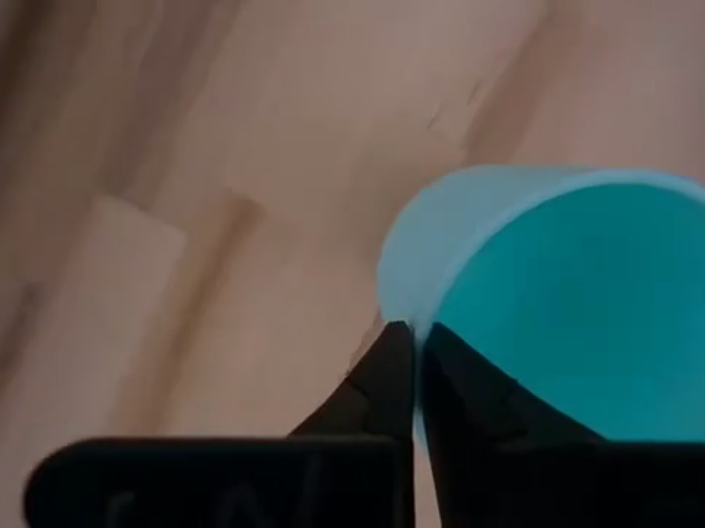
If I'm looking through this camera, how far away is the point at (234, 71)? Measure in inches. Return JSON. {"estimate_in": 8.0}
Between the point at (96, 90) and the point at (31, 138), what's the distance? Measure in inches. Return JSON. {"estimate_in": 1.3}
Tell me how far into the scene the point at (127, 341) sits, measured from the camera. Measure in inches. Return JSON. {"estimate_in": 8.7}
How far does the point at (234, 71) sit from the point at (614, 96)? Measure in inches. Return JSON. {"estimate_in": 6.9}
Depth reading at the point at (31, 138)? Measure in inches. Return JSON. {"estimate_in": 7.9}
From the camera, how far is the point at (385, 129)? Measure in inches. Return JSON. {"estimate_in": 8.4}
